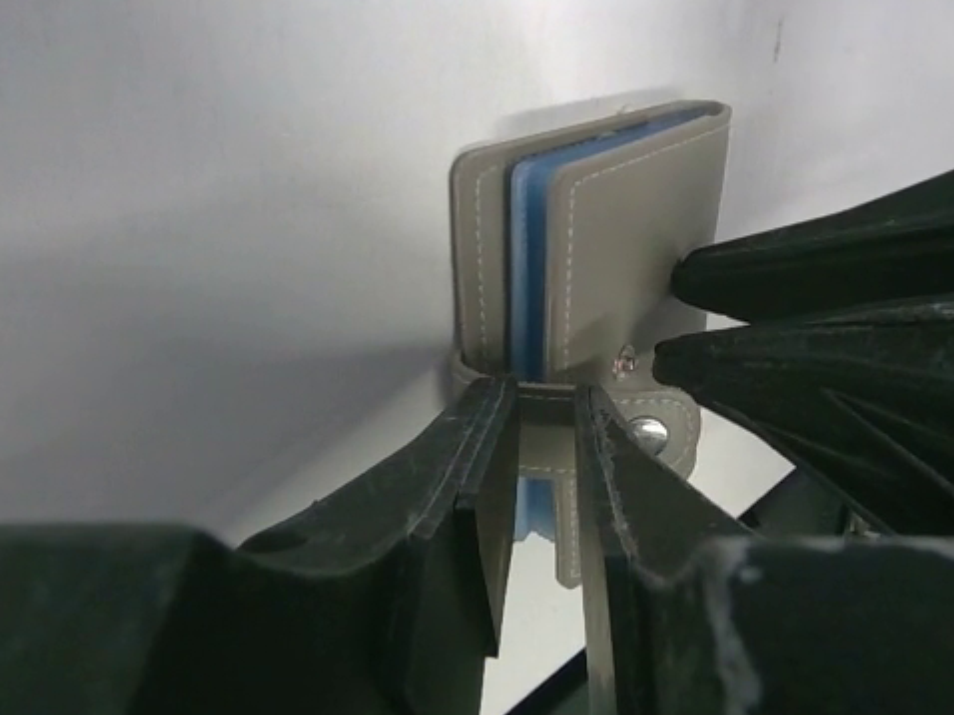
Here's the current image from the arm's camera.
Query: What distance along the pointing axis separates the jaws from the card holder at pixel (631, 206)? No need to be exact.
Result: about 0.04 m
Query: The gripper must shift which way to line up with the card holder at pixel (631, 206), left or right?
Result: right
